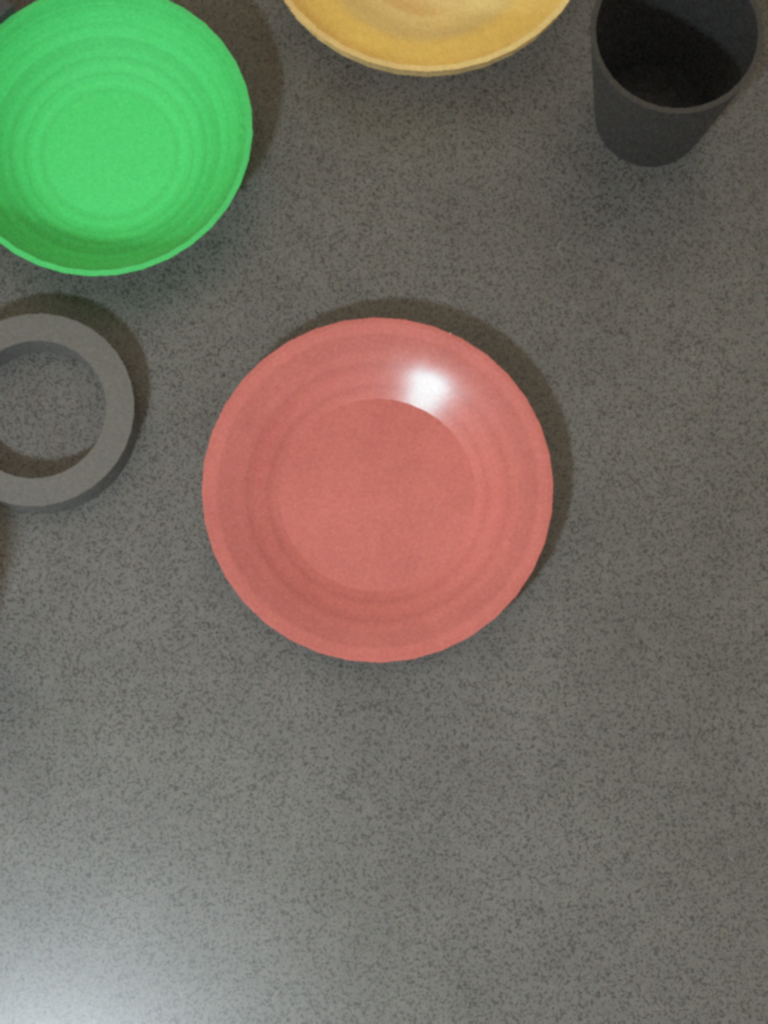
**does the bowl near (115, 133) sit further than 76 cm away from the lens**
Yes

**does the cup near (668, 71) sit further than 160 cm away from the lens**
No

**distance from the spot at (62, 286) to the plate near (377, 490)? Round it.**
21 cm

**What's the distance to the spot at (329, 595) from the camera position? Round it.**
110 cm

**If I'm looking through this camera, how far away is the spot at (34, 94)? Round it.**
115 cm

**Has the plate near (377, 490) got more than 70 cm of space between it and the camera?**
Yes

